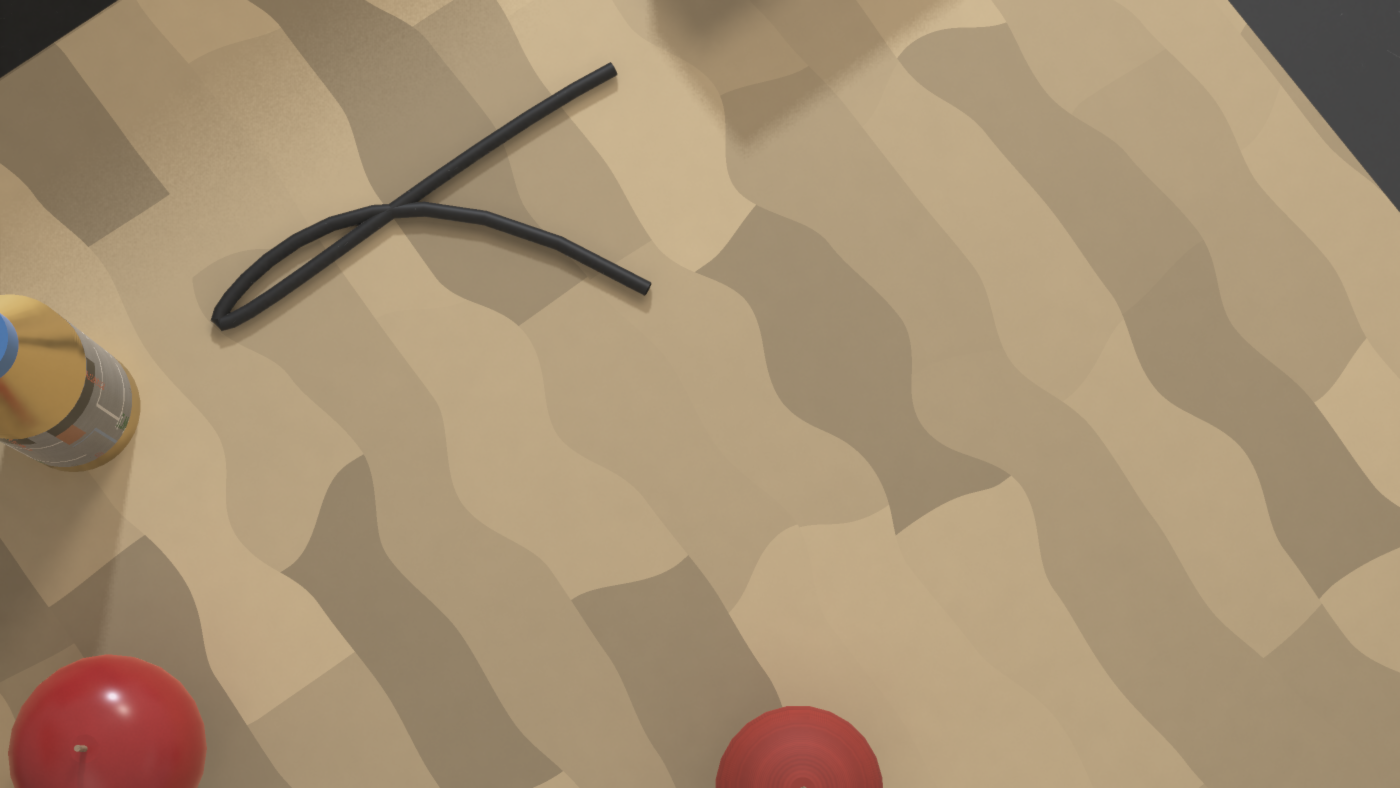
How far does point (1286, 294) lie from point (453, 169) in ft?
1.25

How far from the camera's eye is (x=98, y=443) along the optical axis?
92.6cm

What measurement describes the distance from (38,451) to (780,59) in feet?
1.22

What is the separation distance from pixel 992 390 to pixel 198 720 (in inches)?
14.65

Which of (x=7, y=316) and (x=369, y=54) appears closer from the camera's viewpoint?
(x=7, y=316)

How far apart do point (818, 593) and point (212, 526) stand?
269mm

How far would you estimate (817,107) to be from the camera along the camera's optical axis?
0.99 m

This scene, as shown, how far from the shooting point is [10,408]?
84.5 centimetres

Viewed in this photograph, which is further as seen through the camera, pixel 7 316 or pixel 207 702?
pixel 207 702

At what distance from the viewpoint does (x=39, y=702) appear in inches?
34.47

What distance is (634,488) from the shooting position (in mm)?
956

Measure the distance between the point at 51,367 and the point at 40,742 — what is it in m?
0.15

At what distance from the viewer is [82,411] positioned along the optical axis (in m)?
0.88

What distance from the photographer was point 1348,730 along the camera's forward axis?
938 millimetres

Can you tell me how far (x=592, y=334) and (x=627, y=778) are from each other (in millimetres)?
197

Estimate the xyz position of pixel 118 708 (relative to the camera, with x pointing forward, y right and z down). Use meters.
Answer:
(0.869, -0.234, 0.127)

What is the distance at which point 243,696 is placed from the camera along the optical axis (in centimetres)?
93.9

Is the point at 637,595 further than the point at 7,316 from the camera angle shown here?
Yes

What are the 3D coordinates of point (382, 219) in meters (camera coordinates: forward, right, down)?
(0.972, -0.143, -0.079)

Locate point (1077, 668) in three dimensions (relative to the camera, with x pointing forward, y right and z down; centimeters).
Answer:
(94.3, 16.5, 12.0)

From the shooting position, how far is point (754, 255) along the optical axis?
976mm
